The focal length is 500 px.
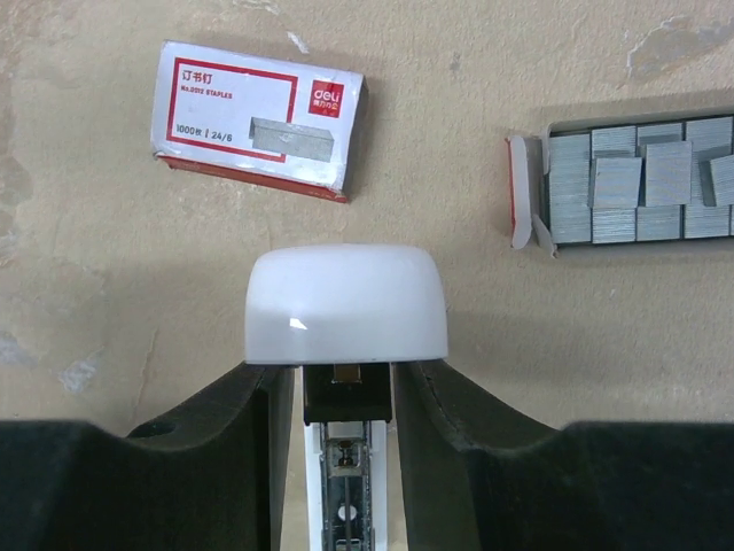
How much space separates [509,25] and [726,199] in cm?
8.2

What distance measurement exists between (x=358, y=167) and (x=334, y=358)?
0.089m

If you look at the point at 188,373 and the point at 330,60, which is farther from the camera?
the point at 188,373

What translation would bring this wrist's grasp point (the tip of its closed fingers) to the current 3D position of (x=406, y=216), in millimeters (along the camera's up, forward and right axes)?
(38, 24, 20)

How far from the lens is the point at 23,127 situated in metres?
0.190

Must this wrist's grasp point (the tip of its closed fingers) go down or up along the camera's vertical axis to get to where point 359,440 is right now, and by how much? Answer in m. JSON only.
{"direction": "down", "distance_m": 0.035}

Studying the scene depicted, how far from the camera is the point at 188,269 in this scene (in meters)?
0.189

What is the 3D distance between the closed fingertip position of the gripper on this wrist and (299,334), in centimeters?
4.6

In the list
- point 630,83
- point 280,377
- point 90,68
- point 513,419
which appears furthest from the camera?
point 90,68

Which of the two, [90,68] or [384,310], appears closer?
[384,310]

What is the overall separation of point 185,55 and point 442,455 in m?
0.151

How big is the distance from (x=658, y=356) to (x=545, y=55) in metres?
0.105

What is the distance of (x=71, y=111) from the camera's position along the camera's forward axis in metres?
0.186

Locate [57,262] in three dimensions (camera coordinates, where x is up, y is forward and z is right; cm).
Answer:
(0.5, 19.8, -12.6)

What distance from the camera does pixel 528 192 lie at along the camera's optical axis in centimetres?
15.3

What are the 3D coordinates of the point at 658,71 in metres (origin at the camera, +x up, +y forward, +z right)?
(0.062, 0.154, 0.089)

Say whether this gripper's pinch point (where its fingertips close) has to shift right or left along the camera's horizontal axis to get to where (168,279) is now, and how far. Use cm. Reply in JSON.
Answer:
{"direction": "left", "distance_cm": 7.1}

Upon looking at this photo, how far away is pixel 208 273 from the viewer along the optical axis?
7.42 inches

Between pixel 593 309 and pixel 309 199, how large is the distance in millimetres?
104

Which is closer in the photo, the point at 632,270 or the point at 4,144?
the point at 632,270

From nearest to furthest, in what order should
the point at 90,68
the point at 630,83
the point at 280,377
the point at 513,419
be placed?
the point at 513,419, the point at 280,377, the point at 630,83, the point at 90,68

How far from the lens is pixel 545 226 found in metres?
0.160

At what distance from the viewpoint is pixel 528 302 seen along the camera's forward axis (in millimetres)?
172

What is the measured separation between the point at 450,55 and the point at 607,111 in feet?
0.172

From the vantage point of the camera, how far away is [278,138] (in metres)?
0.160

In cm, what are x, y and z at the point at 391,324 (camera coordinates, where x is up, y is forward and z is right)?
(-1.0, 10.5, 0.5)

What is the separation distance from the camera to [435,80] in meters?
0.164
